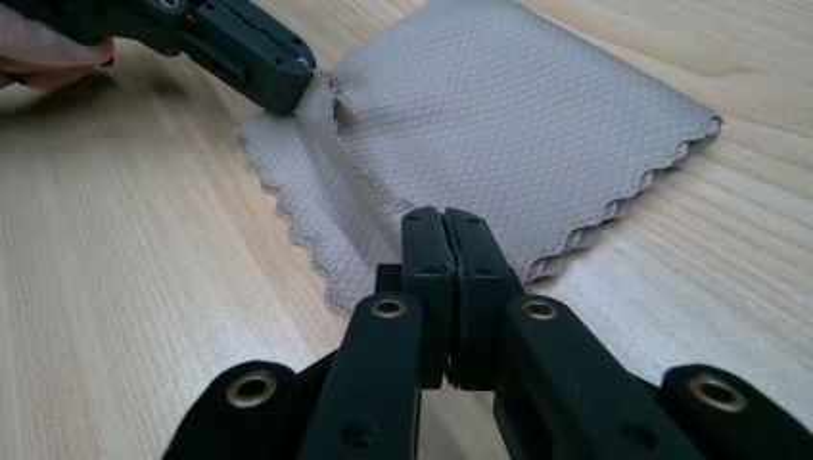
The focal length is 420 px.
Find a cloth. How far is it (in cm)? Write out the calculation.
Location: (478, 115)
Edge pixels: (311, 252), (614, 59)
Apparent size = sqrt((614 - 311)^2 + (252 - 59)^2) = 359 px
Actual size ≈ 11.7 cm
Distance from the camera = focal length * actual size / apparent size = 420 * 11.7 / 359 = 13.7 cm
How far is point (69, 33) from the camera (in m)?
0.149
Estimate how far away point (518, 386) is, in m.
0.069
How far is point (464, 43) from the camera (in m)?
0.163
